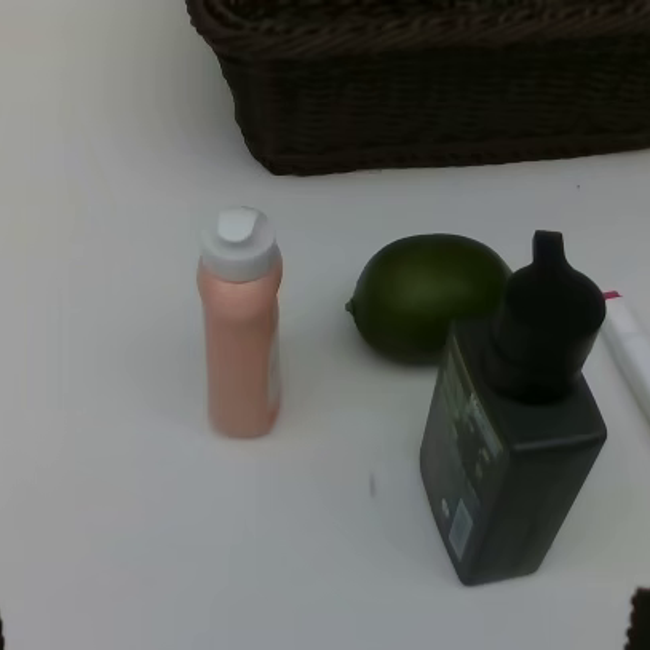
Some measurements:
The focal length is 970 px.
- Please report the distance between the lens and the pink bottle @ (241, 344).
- I'd say 381 mm.
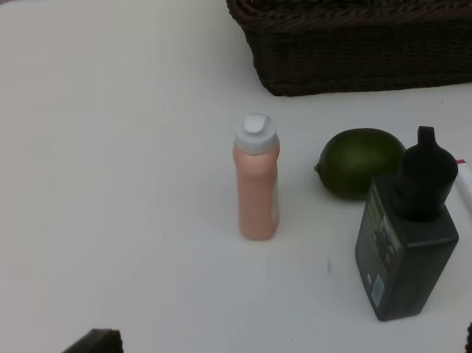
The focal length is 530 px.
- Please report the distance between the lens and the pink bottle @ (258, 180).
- I'd say 373 mm.
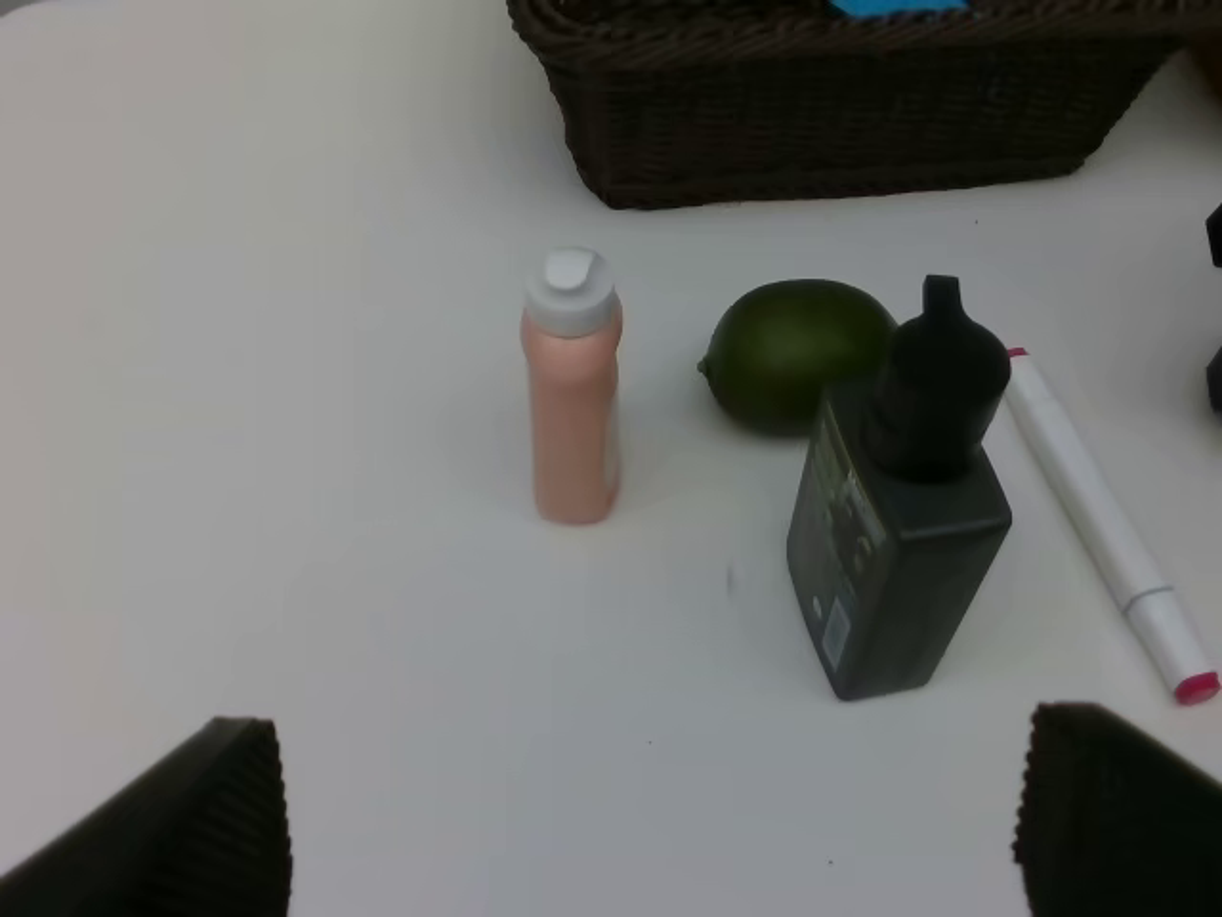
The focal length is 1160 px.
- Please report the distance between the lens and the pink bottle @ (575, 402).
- I'd say 377 mm.
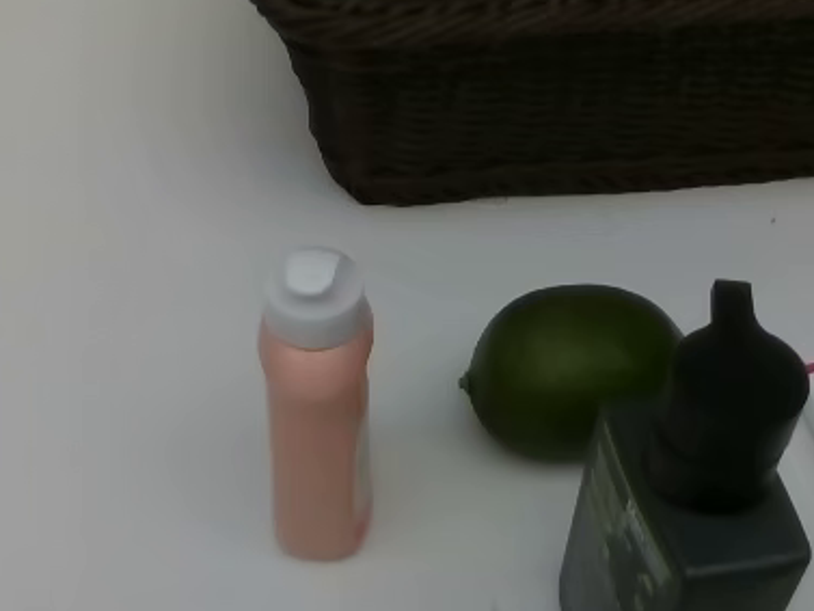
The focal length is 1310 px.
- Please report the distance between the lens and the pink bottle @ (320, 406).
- I'd say 371 mm.
